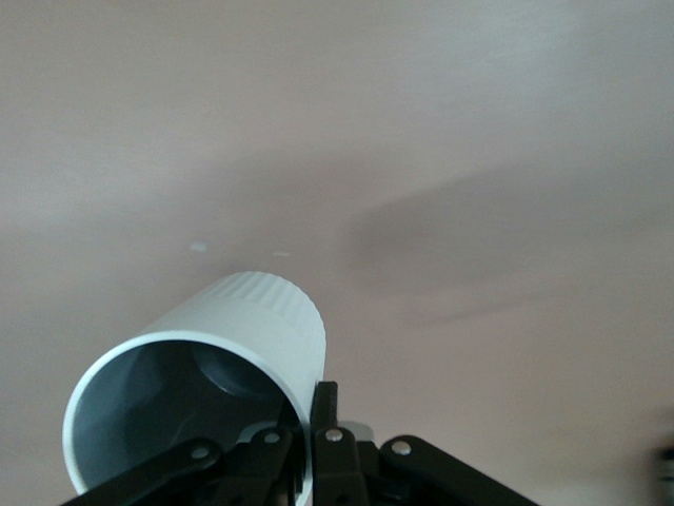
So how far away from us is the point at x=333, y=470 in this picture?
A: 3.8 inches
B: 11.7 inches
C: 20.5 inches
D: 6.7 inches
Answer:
A
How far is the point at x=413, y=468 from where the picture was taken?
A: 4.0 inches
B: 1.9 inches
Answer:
A
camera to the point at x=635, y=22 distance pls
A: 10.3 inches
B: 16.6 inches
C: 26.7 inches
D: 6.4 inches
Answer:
A
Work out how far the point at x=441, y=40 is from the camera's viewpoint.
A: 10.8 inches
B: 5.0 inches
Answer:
A
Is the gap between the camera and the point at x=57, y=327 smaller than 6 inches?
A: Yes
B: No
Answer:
B
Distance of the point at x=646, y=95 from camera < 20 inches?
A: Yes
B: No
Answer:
A
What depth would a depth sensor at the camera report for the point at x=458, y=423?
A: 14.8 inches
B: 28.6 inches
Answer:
A
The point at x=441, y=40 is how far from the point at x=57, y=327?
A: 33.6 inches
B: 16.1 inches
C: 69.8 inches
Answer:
B
